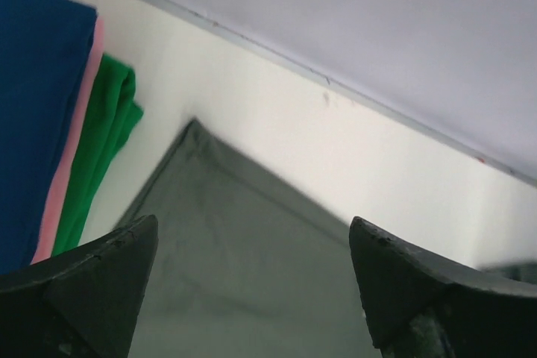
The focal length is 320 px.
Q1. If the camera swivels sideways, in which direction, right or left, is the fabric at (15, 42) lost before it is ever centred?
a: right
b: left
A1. a

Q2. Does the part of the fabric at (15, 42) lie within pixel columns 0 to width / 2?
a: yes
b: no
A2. a

